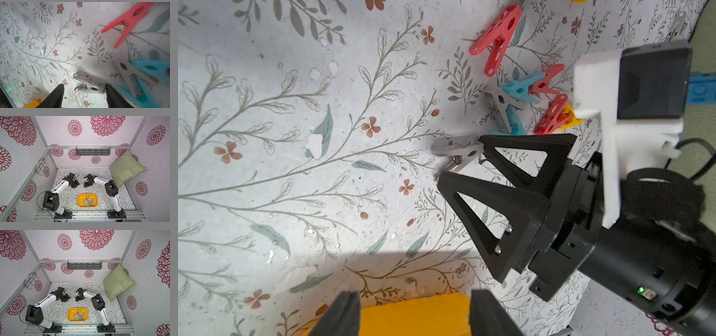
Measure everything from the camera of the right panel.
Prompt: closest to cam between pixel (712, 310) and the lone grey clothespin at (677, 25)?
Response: Pixel (712, 310)

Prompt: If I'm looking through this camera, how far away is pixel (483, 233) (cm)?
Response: 18.8 cm

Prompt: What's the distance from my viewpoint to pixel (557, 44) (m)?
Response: 0.284 m

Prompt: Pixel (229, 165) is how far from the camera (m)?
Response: 0.135 m

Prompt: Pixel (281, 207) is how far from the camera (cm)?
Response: 16.0 cm

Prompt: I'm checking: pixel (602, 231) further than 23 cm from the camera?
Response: No

